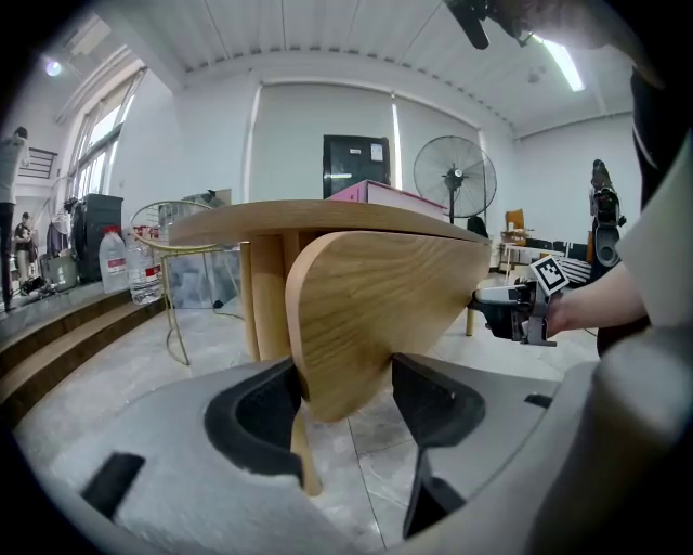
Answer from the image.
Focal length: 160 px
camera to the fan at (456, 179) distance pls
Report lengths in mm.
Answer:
Roughly 1180 mm.
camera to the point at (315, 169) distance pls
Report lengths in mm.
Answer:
Roughly 1587 mm.
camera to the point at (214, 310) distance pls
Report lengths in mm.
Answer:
Roughly 961 mm.
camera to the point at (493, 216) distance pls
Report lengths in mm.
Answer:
Roughly 2030 mm.
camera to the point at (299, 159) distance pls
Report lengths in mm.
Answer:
Roughly 1528 mm.
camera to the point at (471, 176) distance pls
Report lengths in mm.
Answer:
Roughly 1127 mm.
